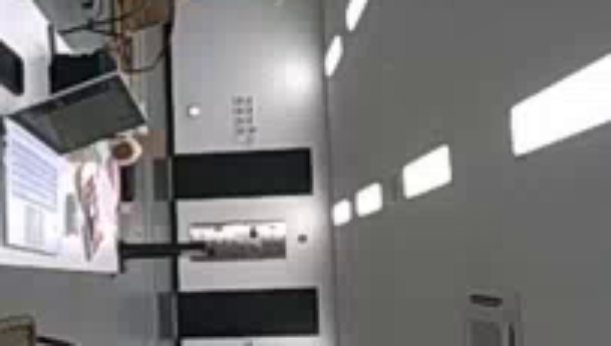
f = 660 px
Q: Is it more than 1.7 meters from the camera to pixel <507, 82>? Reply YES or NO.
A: YES
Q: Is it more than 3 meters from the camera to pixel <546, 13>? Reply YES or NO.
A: YES
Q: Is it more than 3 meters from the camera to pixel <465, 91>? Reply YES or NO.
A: YES
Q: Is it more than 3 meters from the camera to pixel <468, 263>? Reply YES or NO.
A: YES
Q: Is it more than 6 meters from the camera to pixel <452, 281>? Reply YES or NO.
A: NO
